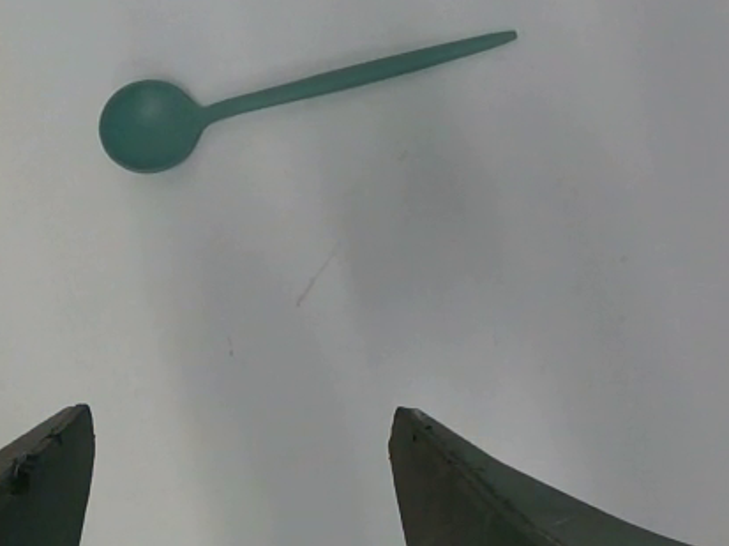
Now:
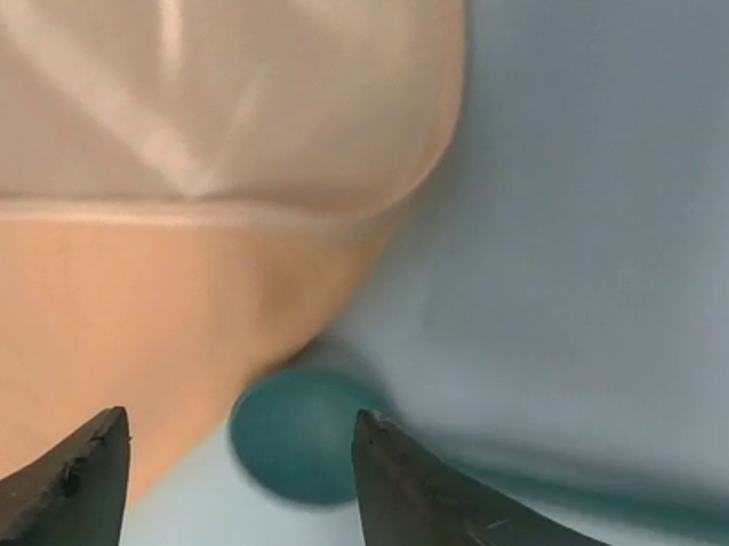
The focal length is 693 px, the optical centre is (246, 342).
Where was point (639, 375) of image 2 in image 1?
[304, 25]
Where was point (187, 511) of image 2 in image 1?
[77, 250]
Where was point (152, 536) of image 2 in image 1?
[53, 288]
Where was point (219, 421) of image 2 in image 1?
[93, 167]
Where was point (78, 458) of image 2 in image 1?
on the gripper
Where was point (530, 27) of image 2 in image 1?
out of view
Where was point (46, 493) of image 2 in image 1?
on the gripper
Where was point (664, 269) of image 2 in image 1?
out of view
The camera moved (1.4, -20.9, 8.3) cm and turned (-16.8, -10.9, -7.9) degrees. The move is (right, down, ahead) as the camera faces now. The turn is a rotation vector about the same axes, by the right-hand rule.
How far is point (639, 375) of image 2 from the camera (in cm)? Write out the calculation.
In image 1: (304, 25)
Lens distortion: small
Without the rotation = (304, 25) rotated by (16.8, 10.9, 7.9) degrees = (541, -267)
Parallax in y = -267 - 375 = -642 px
Pixels from centre = -267 - 342 = -609 px
Depth = (focal length * move down - pixels from centre * move ahead) / parallax = (693 * (-20.9) - (-609) * 8.3) / (-642) = (-14483.7 - (-5054.7)) / (-642) = -9429 / (-642) = 14.7 cm
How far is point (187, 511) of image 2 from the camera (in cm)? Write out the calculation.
In image 1: (77, 250)
Lens distortion: small
Without the rotation = (77, 250) rotated by (16.8, 10.9, 7.9) degrees = (233, 19)
Parallax in y = 19 - 511 = -492 px
Pixels from centre = 19 - 342 = -323 px
Depth = (focal length * move down - pixels from centre * move ahead) / parallax = (693 * (-20.9) - (-323) * 8.3) / (-492) = (-14483.7 - (-2680.9)) / (-492) = -11802.8 / (-492) = 24.0 cm
